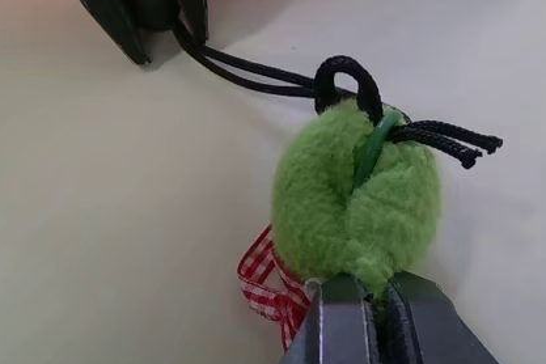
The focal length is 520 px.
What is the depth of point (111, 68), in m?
0.143
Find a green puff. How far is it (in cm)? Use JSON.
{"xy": [367, 232], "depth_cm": 9.4}
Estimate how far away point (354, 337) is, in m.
0.070
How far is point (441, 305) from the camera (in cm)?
7.9
